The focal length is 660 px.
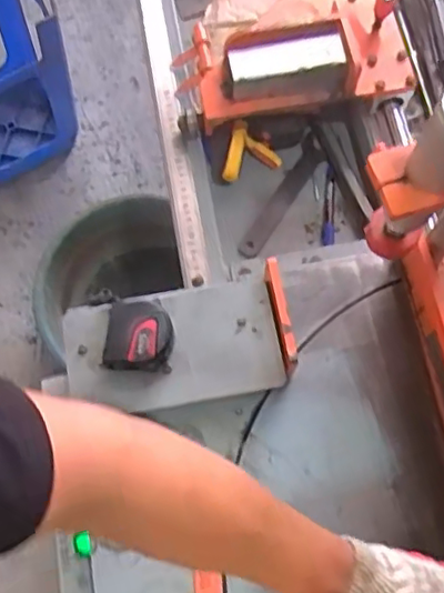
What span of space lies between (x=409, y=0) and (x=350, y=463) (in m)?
1.341

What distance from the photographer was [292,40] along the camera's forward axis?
2.366 feet

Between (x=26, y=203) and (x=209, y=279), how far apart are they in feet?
2.722

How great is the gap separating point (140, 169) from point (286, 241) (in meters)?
0.730

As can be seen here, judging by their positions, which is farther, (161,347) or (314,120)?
(314,120)

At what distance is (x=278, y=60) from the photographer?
722 mm

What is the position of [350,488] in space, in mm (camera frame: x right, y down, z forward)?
(116, 174, 612)

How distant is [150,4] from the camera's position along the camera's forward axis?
0.880 meters

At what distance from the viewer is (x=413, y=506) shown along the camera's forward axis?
0.609 meters

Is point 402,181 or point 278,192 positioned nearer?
point 402,181

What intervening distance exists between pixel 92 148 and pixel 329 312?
3.180 feet

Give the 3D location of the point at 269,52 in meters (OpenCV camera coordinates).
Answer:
(0.052, -0.269, 0.721)

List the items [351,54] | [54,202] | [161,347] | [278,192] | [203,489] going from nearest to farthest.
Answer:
[203,489] < [161,347] < [351,54] < [278,192] < [54,202]

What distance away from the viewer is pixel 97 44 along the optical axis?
158.2cm

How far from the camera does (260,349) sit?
2.066 ft

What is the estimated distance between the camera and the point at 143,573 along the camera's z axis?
23.19 inches

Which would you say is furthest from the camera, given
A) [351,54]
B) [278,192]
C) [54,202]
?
[54,202]

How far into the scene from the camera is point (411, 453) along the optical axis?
2.060 feet

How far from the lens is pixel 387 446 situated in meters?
0.624

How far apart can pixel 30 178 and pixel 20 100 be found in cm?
18.6

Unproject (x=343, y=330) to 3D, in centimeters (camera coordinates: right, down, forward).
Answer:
(12.1, 3.3, 66.6)

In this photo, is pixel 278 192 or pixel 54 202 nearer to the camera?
pixel 278 192

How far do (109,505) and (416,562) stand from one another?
0.283m
